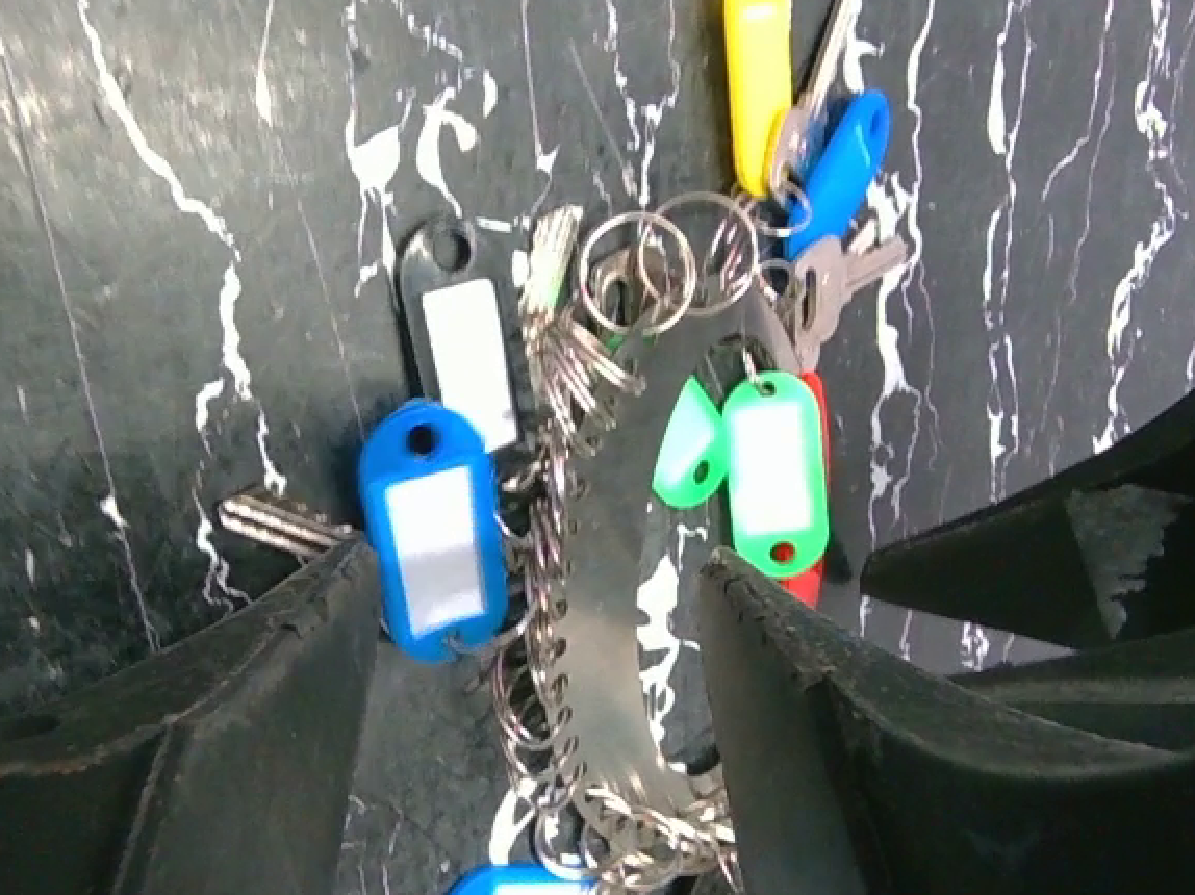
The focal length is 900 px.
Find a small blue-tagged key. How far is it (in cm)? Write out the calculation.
Position in the image: (425, 479)
Endpoints: (415, 400), (450, 658)
Size in the image = √((450 − 415)² + (658 − 400)²) = 260 px
Actual size ≈ 4.6 cm
Distance = focal length × actual size / size in the image = 900 × 4.6 / 260 = 15.9 cm
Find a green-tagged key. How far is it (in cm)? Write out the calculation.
Position in the image: (769, 406)
Endpoints: (729, 478), (823, 471)
Size in the image = √((823 − 729)² + (478 − 471)²) = 94 px
Actual size ≈ 2.2 cm
Distance = focal length × actual size / size in the image = 900 × 2.2 / 94 = 21.1 cm
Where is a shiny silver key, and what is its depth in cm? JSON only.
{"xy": [267, 517], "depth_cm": 14.2}
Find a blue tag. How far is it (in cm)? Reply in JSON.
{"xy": [842, 173], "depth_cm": 20.2}
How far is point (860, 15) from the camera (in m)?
0.21
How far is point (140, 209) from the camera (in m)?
0.12
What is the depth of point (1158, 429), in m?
0.21
